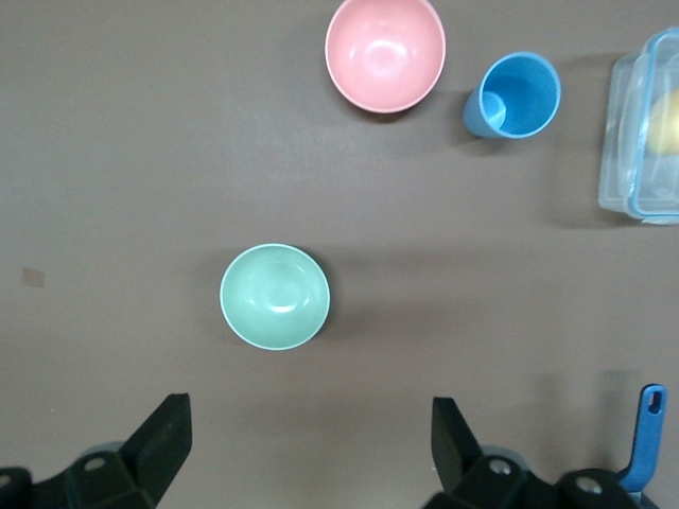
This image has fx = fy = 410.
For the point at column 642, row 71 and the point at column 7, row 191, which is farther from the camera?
The point at column 7, row 191
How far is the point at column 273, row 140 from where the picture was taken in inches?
20.5 inches
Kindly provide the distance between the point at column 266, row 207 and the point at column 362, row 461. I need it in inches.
15.3 inches
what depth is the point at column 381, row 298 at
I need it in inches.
21.8 inches
